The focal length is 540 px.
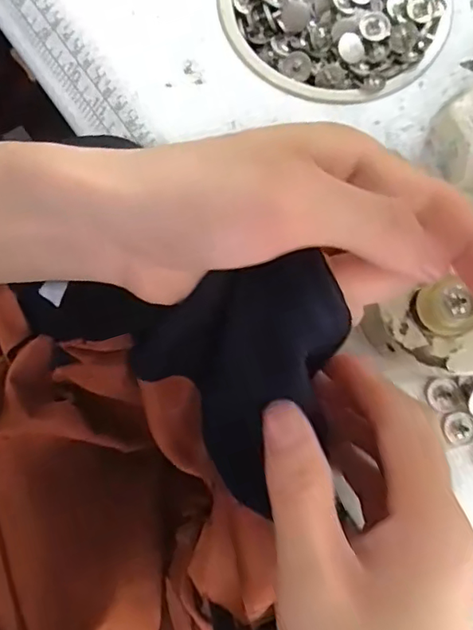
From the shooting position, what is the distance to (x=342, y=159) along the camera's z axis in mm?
173

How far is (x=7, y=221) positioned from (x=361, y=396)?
0.145 meters

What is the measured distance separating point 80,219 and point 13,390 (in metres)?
0.201

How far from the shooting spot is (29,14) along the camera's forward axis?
0.273 metres

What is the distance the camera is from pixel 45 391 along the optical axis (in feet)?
1.123

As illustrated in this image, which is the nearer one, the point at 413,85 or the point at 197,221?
the point at 197,221

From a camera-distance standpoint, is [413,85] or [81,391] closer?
[413,85]

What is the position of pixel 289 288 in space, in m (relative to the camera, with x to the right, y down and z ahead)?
(0.017, -0.010, 0.182)

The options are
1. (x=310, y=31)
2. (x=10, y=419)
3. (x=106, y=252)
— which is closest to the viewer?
(x=106, y=252)

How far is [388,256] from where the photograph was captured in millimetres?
167

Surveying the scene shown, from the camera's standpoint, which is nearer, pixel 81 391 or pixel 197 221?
pixel 197 221

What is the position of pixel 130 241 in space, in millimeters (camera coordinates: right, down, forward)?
(-35, -25, 172)

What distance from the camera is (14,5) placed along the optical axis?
27.9cm

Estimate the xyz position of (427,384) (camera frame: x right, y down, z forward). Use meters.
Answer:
(0.084, 0.029, 0.254)

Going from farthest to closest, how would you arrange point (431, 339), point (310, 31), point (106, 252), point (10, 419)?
1. point (10, 419)
2. point (310, 31)
3. point (431, 339)
4. point (106, 252)

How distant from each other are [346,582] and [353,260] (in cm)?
9.7

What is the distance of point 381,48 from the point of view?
27.0 cm

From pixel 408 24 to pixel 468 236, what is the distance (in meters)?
0.146

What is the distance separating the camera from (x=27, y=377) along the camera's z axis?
34.1 centimetres

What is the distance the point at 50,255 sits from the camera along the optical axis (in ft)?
0.638

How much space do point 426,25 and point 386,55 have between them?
0.085 feet

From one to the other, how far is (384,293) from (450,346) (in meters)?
0.060

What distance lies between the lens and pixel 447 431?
254 mm
